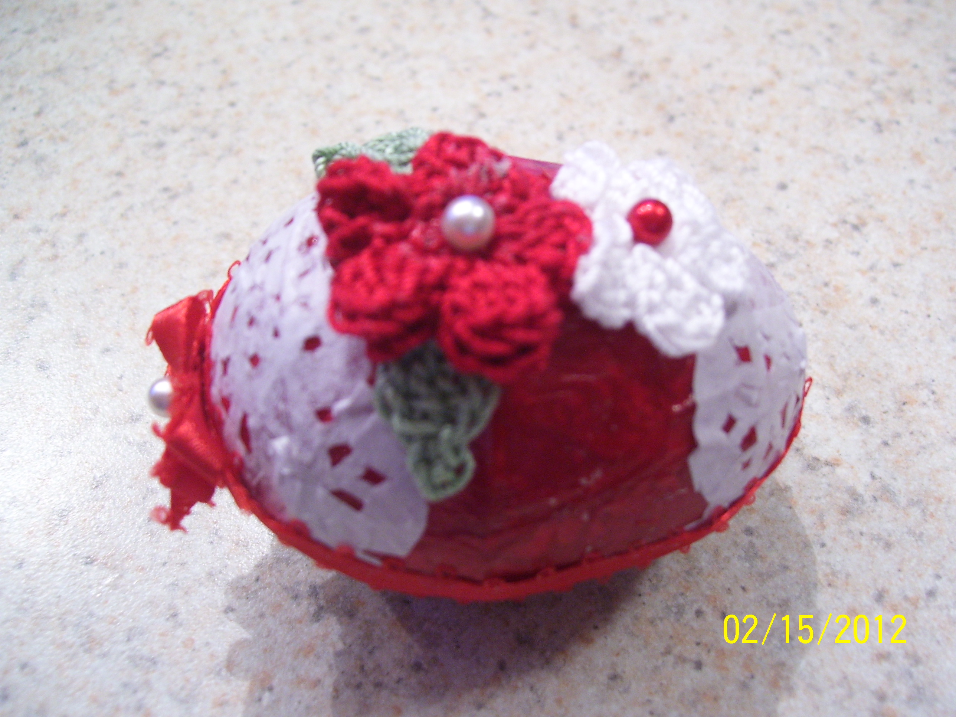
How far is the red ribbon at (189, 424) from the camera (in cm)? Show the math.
Endpoints: (174, 304), (180, 529)
Real size ≈ 3.4 cm
Apparent size = √((180 − 174)² + (529 − 304)²) = 225 px
Focal length ≈ 1020 px
Distance from the camera = focal length × real size ÷ apparent size = 1020 × 3.4 ÷ 225 = 15.4 cm
